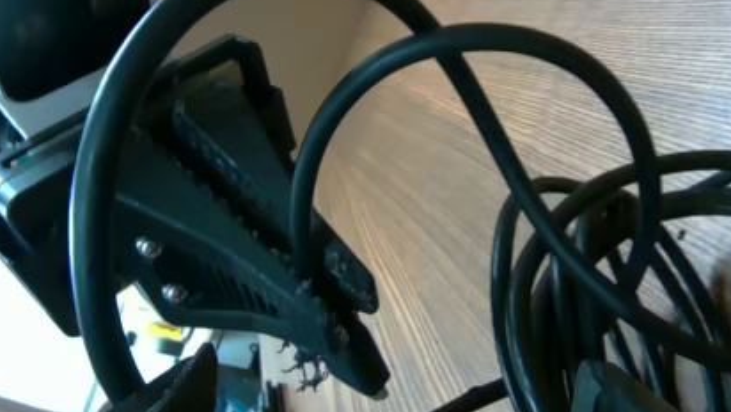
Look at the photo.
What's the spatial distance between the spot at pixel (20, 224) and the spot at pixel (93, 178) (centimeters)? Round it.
Roughly 7 centimeters in a straight line.

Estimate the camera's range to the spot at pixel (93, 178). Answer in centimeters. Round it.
Depth: 10 centimeters.

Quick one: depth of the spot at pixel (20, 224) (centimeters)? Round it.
15 centimeters, roughly.

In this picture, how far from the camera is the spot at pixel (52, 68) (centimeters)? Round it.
Depth: 14 centimeters.

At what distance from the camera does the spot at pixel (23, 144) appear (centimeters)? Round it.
The depth is 16 centimeters.

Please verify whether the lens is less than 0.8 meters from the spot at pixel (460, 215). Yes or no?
yes

